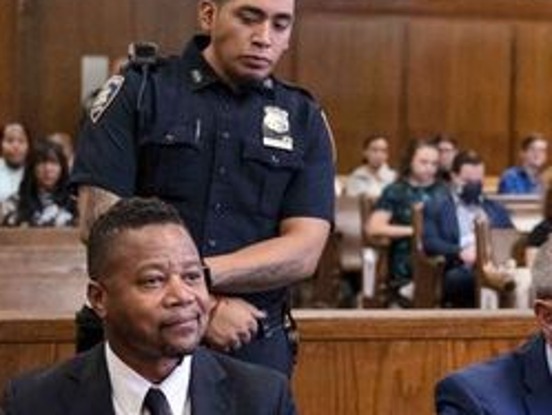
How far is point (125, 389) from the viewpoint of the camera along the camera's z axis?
8.49 ft

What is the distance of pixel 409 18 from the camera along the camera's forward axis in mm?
14624

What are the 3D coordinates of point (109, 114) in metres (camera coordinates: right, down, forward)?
(-0.34, -0.19, 3.42)

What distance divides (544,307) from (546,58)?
41.1 ft

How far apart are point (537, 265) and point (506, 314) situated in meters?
1.74

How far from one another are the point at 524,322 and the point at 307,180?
3.72 ft

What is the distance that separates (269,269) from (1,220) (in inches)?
235

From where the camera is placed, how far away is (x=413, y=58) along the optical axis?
48.3 ft

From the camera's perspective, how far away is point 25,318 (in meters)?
4.04

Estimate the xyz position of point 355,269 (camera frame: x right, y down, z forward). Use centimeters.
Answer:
(53, 41, 1119)

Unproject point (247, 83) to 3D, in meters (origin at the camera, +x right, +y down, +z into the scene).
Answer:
(-0.06, -0.25, 3.42)

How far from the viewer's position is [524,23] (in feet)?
49.1

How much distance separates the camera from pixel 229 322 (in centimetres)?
321

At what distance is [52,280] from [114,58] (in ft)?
26.8

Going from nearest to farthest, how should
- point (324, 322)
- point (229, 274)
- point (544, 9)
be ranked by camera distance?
point (229, 274) < point (324, 322) < point (544, 9)

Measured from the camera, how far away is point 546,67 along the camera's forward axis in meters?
15.1

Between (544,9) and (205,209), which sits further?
(544,9)

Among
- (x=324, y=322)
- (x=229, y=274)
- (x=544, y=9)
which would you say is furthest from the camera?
(x=544, y=9)

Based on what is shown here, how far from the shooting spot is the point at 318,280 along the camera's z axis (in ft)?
33.6

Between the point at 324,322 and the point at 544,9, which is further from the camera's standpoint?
the point at 544,9

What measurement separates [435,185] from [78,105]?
4.03 m

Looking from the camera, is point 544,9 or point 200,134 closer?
point 200,134

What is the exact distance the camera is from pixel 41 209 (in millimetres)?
9131
